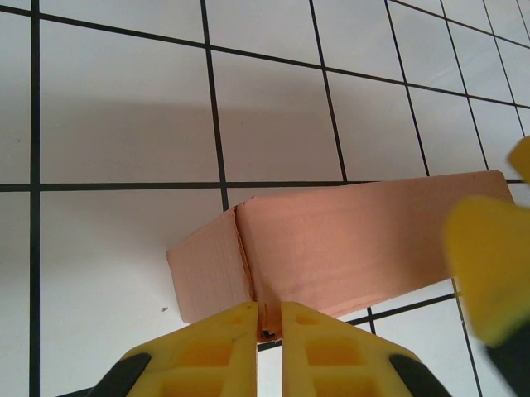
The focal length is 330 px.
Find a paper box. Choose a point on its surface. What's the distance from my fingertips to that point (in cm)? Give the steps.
Where the fingertips would meet: pixel (268, 319), depth: about 9.4 cm
Paper box: pixel (341, 250), depth: about 10.7 cm
Ahead = object depth - fingertip depth = 10.7 - 9.4 = 1.3 cm
Right of the fingertips: about 2.4 cm
Down from the fingertips: about -1.8 cm
Total distance = sqrt(ahead^2 + right^2 + down^2) = sqrt(1.3^2 + 2.4^2 + (-1.8)^2) = 3.3 cm
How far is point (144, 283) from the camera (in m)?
0.174
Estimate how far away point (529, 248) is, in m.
0.075
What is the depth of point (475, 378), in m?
0.266
